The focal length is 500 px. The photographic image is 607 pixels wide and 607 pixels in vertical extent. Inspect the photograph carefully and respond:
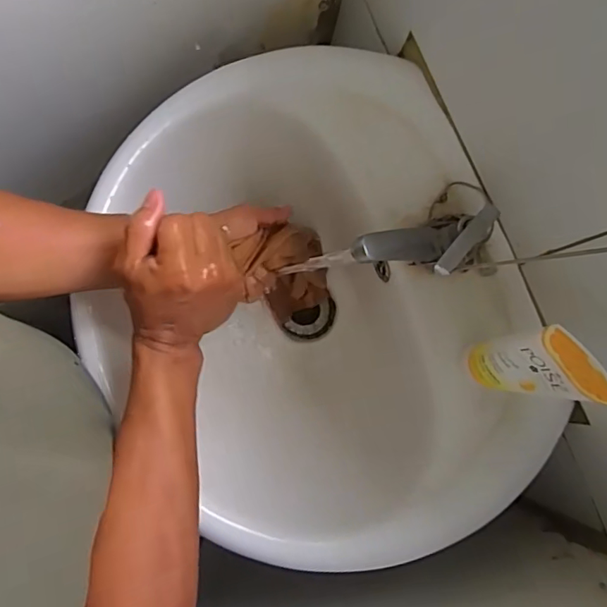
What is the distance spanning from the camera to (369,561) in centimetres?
43.8

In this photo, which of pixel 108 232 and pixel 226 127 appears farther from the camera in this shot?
pixel 226 127

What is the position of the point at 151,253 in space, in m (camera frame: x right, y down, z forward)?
(-0.109, -0.036, 0.351)

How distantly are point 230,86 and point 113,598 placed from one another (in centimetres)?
43.9

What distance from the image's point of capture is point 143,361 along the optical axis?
14.20 inches

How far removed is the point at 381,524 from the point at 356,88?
1.326 feet

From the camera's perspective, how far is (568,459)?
514 millimetres

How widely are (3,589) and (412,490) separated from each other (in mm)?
344

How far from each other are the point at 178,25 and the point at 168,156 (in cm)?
14.9

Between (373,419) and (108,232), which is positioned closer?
(108,232)

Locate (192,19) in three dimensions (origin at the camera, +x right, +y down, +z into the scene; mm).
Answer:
(-118, -303, 520)

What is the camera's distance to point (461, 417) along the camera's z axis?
500 millimetres

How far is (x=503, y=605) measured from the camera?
1.489ft

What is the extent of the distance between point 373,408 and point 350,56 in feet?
1.163

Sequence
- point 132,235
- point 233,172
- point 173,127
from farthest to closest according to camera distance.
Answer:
point 233,172 → point 173,127 → point 132,235

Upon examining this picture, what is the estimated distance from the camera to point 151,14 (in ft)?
1.593

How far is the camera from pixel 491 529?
0.573 metres

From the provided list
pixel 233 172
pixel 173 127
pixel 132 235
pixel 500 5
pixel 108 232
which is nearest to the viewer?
pixel 132 235

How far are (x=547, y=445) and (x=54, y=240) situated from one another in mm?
439

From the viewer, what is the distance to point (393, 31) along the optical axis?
63.2cm

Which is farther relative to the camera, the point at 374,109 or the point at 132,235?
the point at 374,109

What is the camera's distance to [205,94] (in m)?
0.488

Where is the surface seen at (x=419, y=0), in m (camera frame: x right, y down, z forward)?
(0.139, -0.365, 0.607)
